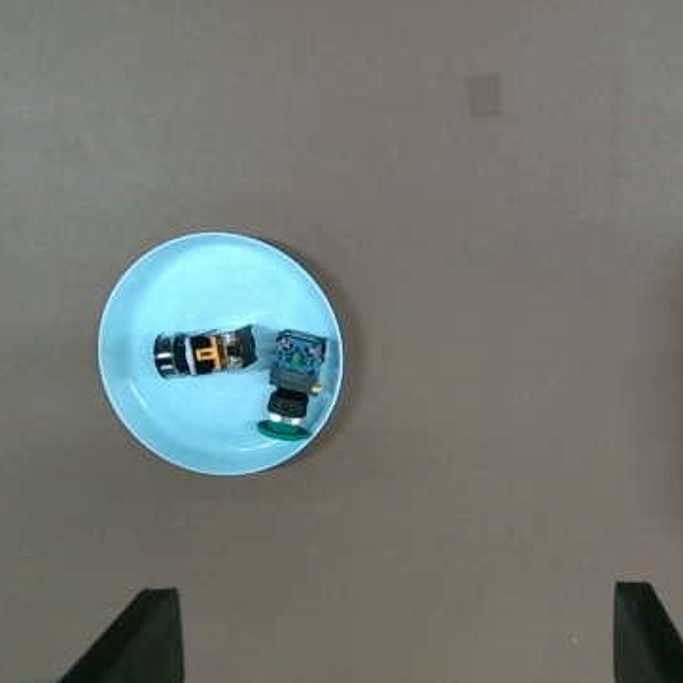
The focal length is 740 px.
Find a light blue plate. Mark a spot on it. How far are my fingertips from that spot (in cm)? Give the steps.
Where the fingertips would meet: pixel (402, 599), depth ≈ 16.4 cm
Light blue plate: pixel (212, 280), depth ≈ 55.5 cm
Ahead = object depth − fingertip depth = 55.5 − 16.4 = 39.1 cm
Right of the fingertips ≈ -16.8 cm
Down from the fingertips ≈ -9.4 cm
Total distance = √(ahead² + right² + down²) = √(39.1² + (-16.8)² + (-9.4)²) = 43.6 cm
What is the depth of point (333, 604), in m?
0.59
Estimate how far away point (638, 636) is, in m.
0.13
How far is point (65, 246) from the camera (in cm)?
55.7
